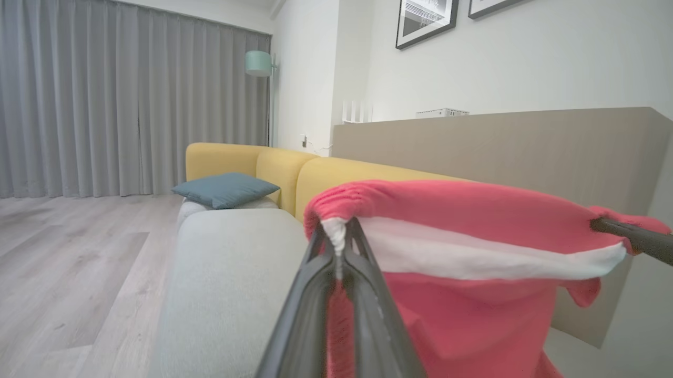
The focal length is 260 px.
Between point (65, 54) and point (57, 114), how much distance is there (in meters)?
0.612

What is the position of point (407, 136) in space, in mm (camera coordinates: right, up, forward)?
(319, 288, 1157)

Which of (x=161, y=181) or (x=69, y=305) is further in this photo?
(x=161, y=181)

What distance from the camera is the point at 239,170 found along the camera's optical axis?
2.571 m

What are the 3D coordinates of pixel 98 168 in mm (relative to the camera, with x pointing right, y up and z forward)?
(-2613, 349, 2721)

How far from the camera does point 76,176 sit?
265.9cm

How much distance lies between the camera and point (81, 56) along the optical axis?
8.131ft

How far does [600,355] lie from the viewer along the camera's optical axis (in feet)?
1.668

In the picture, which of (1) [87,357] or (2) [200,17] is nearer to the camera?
(1) [87,357]

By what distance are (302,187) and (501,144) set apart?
3.225 feet

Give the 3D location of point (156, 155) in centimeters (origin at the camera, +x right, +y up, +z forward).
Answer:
(-212.1, 53.6, 298.0)

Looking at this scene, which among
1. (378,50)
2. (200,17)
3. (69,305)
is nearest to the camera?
(69,305)

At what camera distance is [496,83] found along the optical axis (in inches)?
41.93

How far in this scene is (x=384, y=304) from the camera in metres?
0.064

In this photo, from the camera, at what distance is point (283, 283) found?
0.695 metres

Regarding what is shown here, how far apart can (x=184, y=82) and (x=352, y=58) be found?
226.8 centimetres

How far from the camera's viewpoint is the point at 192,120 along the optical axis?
10.115 ft

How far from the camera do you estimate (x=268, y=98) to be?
3.427 metres

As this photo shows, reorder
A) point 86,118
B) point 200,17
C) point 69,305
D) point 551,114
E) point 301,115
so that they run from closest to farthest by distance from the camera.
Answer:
point 551,114, point 69,305, point 301,115, point 86,118, point 200,17

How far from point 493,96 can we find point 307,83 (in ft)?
5.054

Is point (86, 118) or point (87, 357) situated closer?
point (87, 357)

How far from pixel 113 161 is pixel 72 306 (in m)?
2.392

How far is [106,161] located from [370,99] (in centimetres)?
294.6
